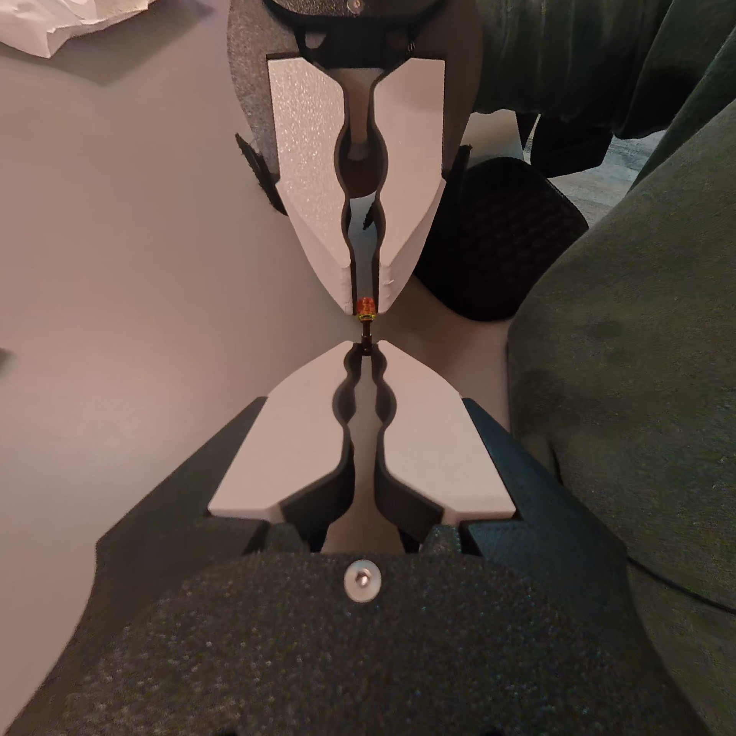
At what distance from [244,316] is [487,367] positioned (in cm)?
17.3

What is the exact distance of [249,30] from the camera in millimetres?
109

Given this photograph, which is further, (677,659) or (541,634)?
(677,659)

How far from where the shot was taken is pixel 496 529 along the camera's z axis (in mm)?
61

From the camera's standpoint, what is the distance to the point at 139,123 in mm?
247

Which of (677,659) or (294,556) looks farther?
(677,659)

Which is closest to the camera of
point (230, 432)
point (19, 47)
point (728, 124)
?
point (230, 432)

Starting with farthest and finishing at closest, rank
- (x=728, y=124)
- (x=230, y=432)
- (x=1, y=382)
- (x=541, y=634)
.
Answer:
1. (x=1, y=382)
2. (x=728, y=124)
3. (x=230, y=432)
4. (x=541, y=634)

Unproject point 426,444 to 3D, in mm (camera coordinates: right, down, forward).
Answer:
(15, 20, 79)

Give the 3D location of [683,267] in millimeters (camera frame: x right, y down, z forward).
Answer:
(139, -44, 136)

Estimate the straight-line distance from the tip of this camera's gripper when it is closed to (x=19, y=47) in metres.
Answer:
0.373

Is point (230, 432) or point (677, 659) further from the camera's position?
point (677, 659)

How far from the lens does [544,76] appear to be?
8.56 inches

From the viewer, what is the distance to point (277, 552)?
2.19 inches

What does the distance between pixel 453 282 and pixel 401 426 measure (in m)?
0.174

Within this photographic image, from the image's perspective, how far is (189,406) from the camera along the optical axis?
0.579ft

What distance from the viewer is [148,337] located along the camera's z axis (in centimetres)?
18.6

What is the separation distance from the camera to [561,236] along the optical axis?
26.5 cm

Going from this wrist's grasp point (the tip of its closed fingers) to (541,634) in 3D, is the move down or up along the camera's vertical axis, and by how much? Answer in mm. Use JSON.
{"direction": "down", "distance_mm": 47}

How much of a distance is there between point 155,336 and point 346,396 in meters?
0.152

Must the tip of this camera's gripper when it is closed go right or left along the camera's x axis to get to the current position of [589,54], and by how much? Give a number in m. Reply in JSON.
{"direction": "right", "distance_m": 0.151}

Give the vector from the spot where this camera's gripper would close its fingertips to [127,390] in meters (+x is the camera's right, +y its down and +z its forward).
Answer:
(-0.133, 0.022, 0.029)

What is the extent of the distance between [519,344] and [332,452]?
178 mm

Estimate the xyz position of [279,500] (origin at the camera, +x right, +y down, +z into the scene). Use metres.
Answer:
(-0.019, 0.028, 0.065)

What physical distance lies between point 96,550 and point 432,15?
259 millimetres

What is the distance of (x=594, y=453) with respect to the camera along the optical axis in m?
0.152

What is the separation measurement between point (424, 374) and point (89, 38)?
42.4 centimetres
